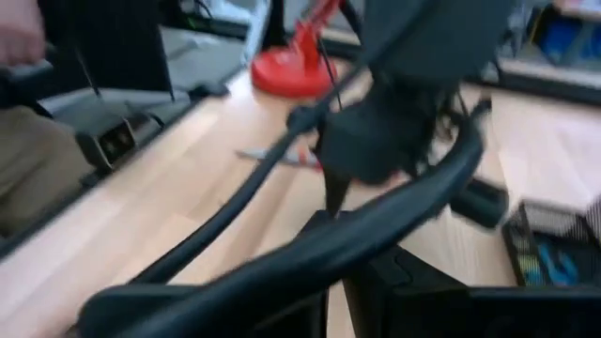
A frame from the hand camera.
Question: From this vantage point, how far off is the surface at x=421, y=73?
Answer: 137 millimetres

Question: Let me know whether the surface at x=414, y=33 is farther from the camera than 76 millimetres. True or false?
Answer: true

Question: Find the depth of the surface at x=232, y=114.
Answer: 436 millimetres

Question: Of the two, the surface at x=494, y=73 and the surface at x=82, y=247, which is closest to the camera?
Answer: the surface at x=82, y=247

